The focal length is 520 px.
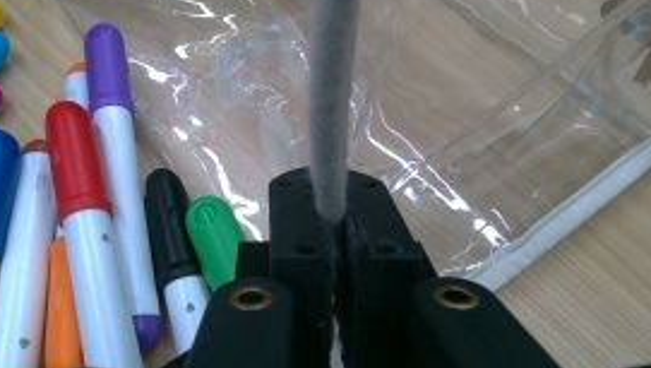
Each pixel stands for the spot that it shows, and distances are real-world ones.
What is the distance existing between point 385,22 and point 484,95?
6.6 centimetres

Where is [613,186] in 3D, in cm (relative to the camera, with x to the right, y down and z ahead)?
(12.5, 0.1, 23.8)

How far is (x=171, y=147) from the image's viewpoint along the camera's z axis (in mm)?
212

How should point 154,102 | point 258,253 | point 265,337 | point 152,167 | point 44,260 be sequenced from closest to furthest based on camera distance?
point 265,337 → point 258,253 → point 44,260 → point 152,167 → point 154,102

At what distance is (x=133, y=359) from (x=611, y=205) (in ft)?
0.660

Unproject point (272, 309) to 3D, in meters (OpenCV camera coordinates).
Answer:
(-0.007, 0.017, 0.069)

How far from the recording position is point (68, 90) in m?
0.204

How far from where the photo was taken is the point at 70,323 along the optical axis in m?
0.153

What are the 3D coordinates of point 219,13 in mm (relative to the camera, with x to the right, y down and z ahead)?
(-56, -89, 267)

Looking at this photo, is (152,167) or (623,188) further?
(623,188)

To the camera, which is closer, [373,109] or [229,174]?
[229,174]

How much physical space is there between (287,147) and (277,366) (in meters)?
0.167

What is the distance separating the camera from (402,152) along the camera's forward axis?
0.231 m

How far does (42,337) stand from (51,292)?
0.56 inches

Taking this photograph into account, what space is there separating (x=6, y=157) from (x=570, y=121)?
0.246 m

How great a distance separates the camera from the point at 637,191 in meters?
0.241

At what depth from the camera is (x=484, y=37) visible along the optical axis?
291 millimetres

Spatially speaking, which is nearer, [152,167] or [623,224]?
[152,167]

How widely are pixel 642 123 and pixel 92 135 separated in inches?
9.89

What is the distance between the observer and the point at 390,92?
25.3cm

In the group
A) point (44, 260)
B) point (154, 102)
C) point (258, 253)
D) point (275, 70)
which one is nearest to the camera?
point (258, 253)

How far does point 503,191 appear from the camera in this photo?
0.748ft

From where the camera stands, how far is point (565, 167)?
0.795 feet
